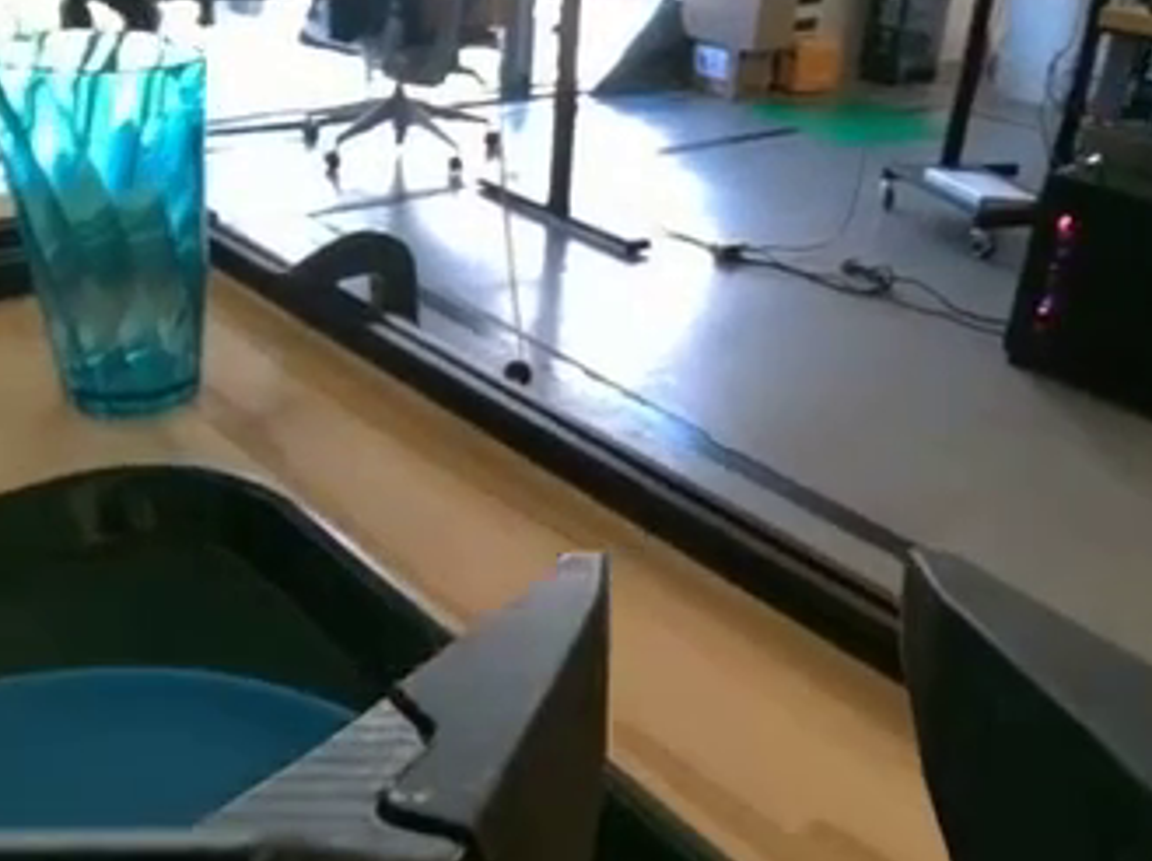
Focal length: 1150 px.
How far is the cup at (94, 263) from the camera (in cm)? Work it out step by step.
Physical size ≈ 16.6 cm
Opposite edges: (94, 33), (94, 414)
Apparent size = 414 - 33 = 381 px
Depth = focal length * physical size / apparent size = 1150 * 16.6 / 381 = 50.1 cm
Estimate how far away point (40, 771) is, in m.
0.306
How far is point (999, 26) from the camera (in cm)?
426.9
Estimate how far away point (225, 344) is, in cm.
59.1
